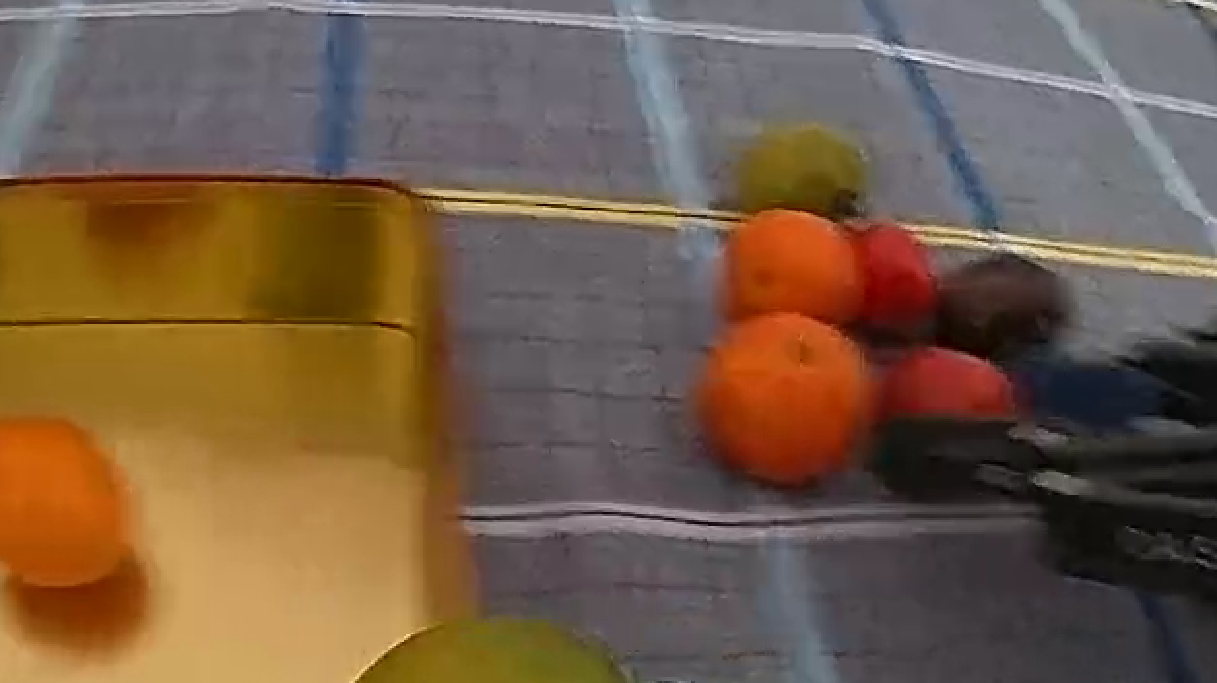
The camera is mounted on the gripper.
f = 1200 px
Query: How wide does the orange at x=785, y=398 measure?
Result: about 1.6 inches
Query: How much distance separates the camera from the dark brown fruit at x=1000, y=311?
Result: about 11.7 inches
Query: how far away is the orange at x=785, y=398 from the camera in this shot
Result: about 10.4 inches
